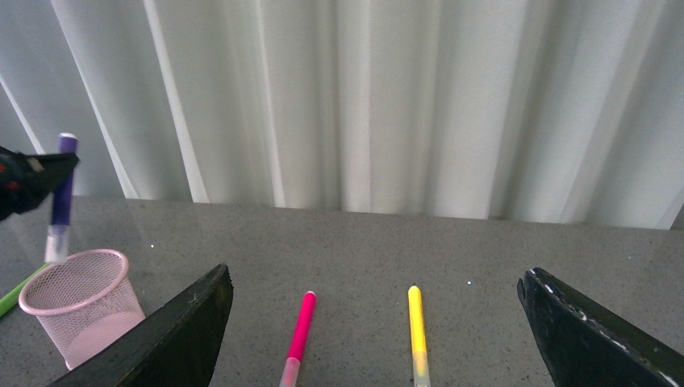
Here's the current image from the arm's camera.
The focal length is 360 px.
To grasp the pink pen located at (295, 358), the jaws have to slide left.
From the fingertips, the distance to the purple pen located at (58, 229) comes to 412 millimetres.
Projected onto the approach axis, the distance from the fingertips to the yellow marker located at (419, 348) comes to 200 millimetres.
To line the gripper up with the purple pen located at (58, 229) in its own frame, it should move 310 millimetres to the left and 142 millimetres down.
